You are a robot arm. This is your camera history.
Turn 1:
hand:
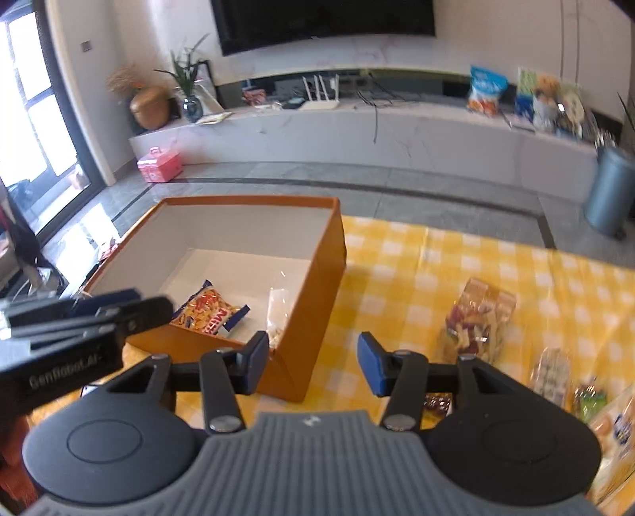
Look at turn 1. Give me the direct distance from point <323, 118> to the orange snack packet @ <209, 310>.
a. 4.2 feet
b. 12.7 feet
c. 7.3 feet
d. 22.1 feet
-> a.
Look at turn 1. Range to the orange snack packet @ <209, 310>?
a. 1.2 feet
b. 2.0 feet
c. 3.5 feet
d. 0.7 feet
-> a.
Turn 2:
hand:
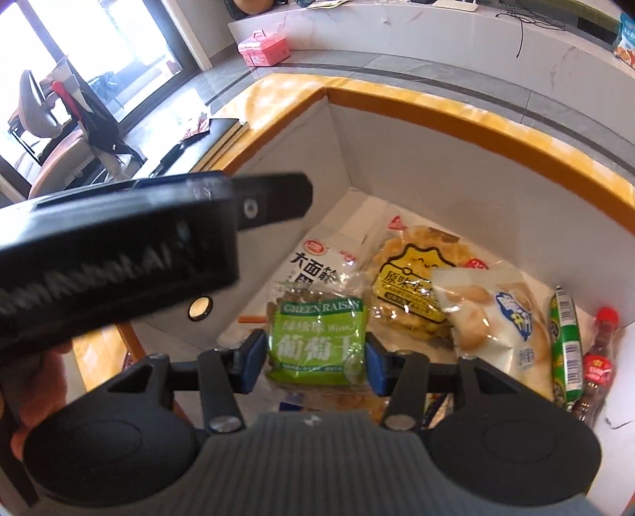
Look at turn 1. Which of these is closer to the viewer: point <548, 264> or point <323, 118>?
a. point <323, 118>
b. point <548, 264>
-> b.
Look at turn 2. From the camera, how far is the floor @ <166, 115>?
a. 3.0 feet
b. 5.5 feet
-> b.
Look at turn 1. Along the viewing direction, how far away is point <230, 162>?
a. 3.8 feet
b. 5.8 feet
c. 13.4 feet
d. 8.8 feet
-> b.
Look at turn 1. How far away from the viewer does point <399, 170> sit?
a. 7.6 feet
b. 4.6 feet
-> b.
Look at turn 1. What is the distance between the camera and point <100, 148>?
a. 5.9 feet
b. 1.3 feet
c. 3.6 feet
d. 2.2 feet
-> a.
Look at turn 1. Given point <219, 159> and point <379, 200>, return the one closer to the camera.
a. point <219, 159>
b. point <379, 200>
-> b.
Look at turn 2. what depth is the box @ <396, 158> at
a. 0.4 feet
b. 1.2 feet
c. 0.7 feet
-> c.
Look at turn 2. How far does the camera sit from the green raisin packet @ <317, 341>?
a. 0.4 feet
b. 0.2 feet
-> a.
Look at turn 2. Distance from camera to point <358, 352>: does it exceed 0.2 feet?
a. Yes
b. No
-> a.
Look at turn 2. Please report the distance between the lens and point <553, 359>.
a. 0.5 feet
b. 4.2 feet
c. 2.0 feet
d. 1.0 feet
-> a.
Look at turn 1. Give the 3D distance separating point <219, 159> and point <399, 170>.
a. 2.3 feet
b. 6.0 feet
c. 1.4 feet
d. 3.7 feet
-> d.
